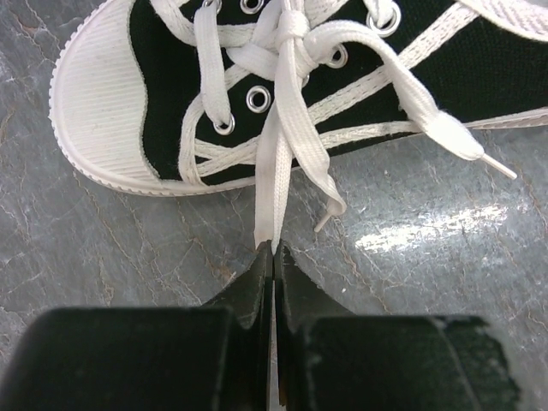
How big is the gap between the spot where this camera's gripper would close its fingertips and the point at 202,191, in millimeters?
40

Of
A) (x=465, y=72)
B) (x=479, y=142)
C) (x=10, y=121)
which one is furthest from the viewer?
(x=10, y=121)

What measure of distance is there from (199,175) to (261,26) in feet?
0.19

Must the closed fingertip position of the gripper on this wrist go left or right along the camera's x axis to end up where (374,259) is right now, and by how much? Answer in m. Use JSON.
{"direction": "right", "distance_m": 0.050}

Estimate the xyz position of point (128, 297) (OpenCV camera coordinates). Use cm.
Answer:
(-8.4, 5.1, 18.6)

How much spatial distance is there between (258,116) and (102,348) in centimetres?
9.3

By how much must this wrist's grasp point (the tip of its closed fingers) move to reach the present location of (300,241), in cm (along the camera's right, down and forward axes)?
(1.2, -0.1, 2.3)

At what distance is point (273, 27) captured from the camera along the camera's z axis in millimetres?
105

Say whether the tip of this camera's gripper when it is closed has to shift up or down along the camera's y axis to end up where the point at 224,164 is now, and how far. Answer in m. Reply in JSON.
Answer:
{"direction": "up", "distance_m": 0.034}

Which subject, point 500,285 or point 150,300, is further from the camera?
point 150,300

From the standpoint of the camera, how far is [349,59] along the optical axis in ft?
0.30

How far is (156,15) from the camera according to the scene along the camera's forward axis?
0.13 metres

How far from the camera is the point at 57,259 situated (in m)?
0.19

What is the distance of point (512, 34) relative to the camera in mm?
83

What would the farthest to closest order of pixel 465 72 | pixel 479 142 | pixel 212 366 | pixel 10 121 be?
pixel 10 121 > pixel 479 142 > pixel 465 72 > pixel 212 366

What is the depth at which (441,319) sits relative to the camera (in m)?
0.03

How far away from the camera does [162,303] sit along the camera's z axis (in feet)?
0.60

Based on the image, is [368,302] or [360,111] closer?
[360,111]

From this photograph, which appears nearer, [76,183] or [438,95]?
[438,95]

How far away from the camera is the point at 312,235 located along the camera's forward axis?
17.1 centimetres

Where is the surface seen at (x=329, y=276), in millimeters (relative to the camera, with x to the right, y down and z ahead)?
(26, 36, 173)

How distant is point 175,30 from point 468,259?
166 mm

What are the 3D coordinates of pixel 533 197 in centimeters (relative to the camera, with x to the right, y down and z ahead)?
(12.1, -0.4, 15.8)

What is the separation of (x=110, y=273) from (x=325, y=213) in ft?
0.40

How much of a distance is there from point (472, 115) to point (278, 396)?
9.9 centimetres

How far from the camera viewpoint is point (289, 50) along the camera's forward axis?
9.1cm

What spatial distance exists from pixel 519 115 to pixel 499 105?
1.5 cm
